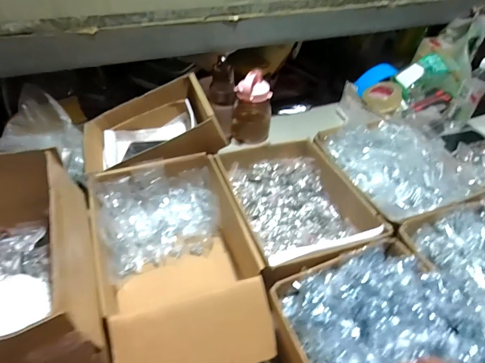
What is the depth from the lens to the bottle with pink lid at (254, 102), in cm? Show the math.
Edges: (256, 68), (249, 144)
True span parallel to the image plane ~ 21.1 cm
Span in pixels = sqrt((256 - 249)**2 + (144 - 68)**2) = 76 px
Focal length ~ 340 px
Depth = focal length * true span / span in pixels = 340 * 21.1 / 76 = 94.4 cm
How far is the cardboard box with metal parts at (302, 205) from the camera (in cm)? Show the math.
Edges: (262, 144), (317, 264)
True span parallel to the image plane ~ 27.7 cm
Span in pixels = sqrt((317 - 262)**2 + (264 - 144)**2) = 132 px
Depth = focal length * true span / span in pixels = 340 * 27.7 / 132 = 71.3 cm
